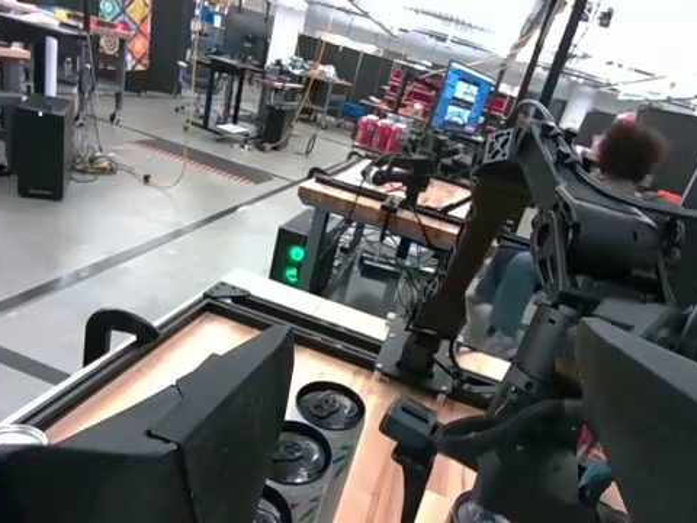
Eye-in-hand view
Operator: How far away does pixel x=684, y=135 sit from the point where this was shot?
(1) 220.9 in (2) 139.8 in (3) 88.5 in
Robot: 2
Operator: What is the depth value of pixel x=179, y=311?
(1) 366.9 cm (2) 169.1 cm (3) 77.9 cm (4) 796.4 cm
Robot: 3
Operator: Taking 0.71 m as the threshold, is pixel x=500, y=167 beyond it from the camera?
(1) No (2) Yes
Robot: 1
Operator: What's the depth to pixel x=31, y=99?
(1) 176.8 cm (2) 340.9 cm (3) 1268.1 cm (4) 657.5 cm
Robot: 2
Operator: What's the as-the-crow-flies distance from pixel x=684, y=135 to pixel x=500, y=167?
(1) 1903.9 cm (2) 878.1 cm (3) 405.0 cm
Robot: 3
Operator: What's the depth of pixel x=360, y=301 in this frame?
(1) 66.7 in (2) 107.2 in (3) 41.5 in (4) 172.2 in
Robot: 2
